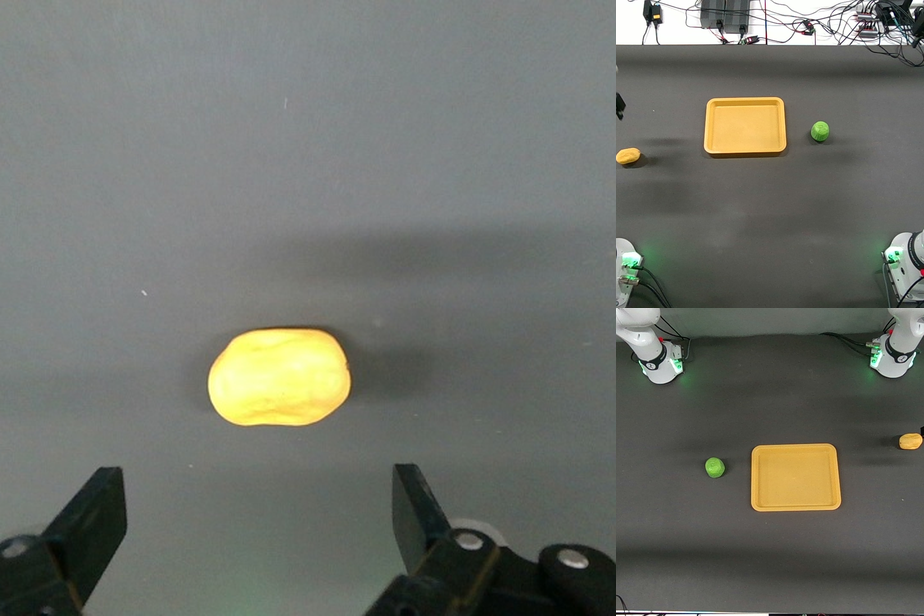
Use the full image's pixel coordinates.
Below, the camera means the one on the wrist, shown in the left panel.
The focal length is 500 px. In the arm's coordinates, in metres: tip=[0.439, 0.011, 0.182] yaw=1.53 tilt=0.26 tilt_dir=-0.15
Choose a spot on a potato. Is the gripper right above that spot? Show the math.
Potato: at (278, 376)
Spot straight below the gripper: (283, 310)
Gap right in the picture ~ -0.002 m
Gap up in the picture ~ -0.023 m
Picture right, in the arm's axes = (cos(yaw), sin(yaw)) = (cos(1.53), sin(1.53)) = (0.041, 0.999)
Picture up, in the arm's axes = (-sin(yaw), cos(yaw)) = (-0.999, 0.041)
Move = gap right * picture right + gap up * picture up = -0.002 * (0.041, 0.999) + (-0.023) * (-0.999, 0.041) = (0.023, -0.003) m
Goal = tip + move = (0.439, 0.011) + (0.023, -0.003) = (0.462, 0.008) m
Length of the move = sqrt(0.023**2 + (-0.003)**2) = 0.023 m
Lined up (within 0.02 m)? 0.023 >= 0.02, so no
